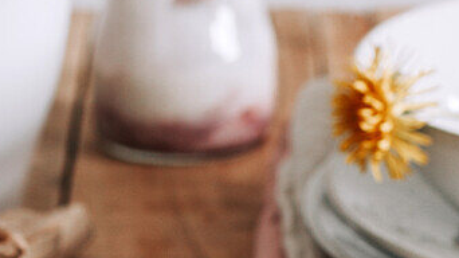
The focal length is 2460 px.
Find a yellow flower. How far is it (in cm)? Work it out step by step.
Pixel: (380, 118)
Endpoints: (373, 51), (395, 179)
Apparent size = sqrt((395 - 373)**2 + (179 - 51)**2) = 130 px
True size ~ 3.6 cm
Depth = focal length * true size / apparent size = 2460 * 3.6 / 130 = 68.1 cm
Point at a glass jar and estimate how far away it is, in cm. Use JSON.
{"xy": [184, 47], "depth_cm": 85.1}
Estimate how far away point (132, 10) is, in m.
0.854
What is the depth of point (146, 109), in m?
0.866
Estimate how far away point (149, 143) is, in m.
0.876
